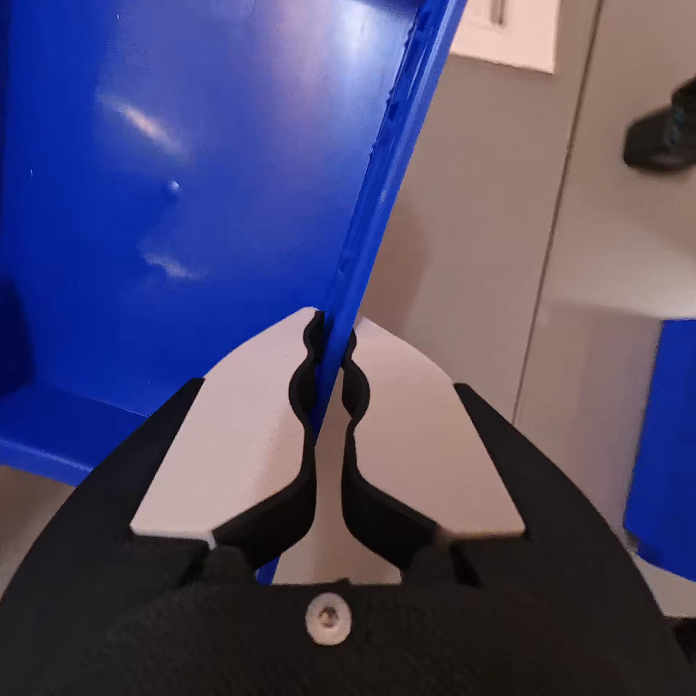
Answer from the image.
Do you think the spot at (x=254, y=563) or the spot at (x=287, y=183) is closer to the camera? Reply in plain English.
The nearer to the camera, of the spot at (x=254, y=563) and the spot at (x=287, y=183), is the spot at (x=254, y=563).
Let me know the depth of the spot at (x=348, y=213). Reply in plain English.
The estimated depth of the spot at (x=348, y=213) from the camera is 193 mm.
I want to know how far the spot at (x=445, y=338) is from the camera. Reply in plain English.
Judging by eye, the spot at (x=445, y=338) is 427 mm from the camera.
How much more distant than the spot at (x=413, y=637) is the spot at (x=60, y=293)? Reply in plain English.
Seen from the camera, the spot at (x=60, y=293) lies further off than the spot at (x=413, y=637) by about 159 mm.
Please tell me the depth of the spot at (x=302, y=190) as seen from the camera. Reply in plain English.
The distance from the camera to the spot at (x=302, y=190) comes out to 191 mm.
